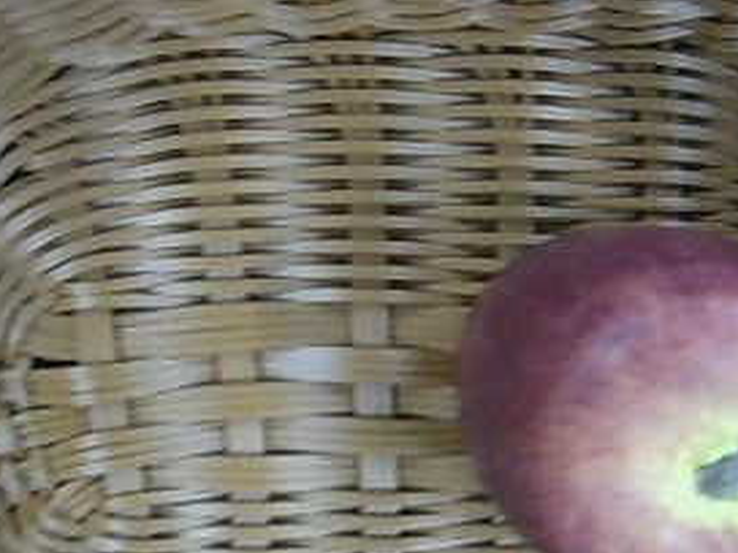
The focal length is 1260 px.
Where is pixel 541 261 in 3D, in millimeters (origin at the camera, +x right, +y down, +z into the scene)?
(34, -3, 252)

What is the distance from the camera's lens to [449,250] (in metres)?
0.293

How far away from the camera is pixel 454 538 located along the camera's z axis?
296mm

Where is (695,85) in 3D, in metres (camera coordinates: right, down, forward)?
(0.074, -0.043, 0.298)

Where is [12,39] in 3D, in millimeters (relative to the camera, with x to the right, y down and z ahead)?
(-74, -49, 263)

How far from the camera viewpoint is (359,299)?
289 mm

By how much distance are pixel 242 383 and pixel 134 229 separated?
0.043m

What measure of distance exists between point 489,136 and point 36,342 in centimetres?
11.3

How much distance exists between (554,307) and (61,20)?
0.389 ft

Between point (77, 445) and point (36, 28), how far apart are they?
3.63 inches

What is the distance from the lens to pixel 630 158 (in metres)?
0.298

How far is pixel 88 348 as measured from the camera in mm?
283

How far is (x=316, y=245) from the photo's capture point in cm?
28.8

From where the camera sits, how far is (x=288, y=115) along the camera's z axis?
0.949ft

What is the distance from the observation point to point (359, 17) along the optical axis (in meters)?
0.285

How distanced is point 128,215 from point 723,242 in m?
0.127

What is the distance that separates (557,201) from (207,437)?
97 mm

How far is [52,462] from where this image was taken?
0.283 meters
